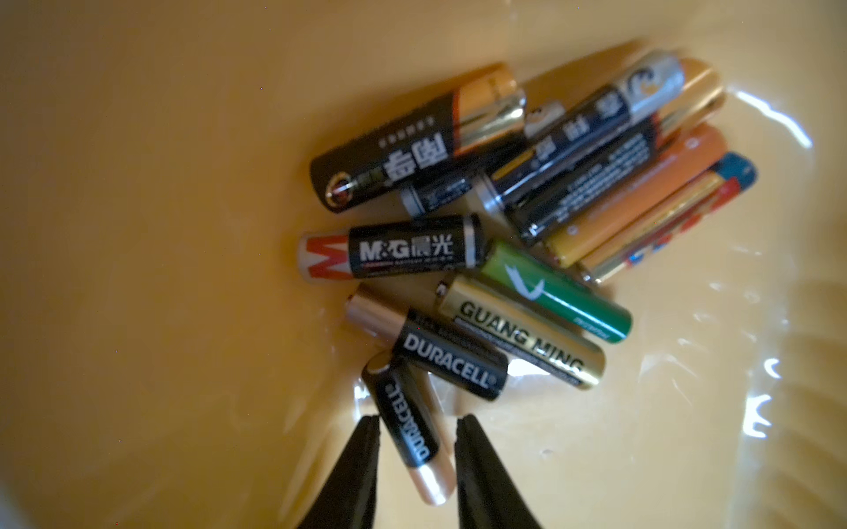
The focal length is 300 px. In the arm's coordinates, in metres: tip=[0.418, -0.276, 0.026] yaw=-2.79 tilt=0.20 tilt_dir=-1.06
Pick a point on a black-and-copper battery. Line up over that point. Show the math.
Black-and-copper battery: pixel (469, 120)
Spot straight below the gripper: (420, 427)
Gap right in the image ≈ 0.011 m
Gap up in the image ≈ 0.083 m
Image right, in the arm's axes = (cos(yaw), sin(yaw)) = (cos(-2.79), sin(-2.79)) = (-0.939, -0.344)
Image up, in the arm's axes = (-sin(yaw), cos(yaw)) = (0.344, -0.939)
Move = gap right × image right + gap up × image up = 0.011 × (-0.939, -0.344) + 0.083 × (0.344, -0.939) = (0.018, -0.082) m
New position = tip + move = (0.418, -0.276) + (0.018, -0.082) = (0.436, -0.358) m
Length of the move = √(0.018² + (-0.082)²) = 0.084 m
Already lined up (within 0.02 m)? 0.084 ≥ 0.02, so no
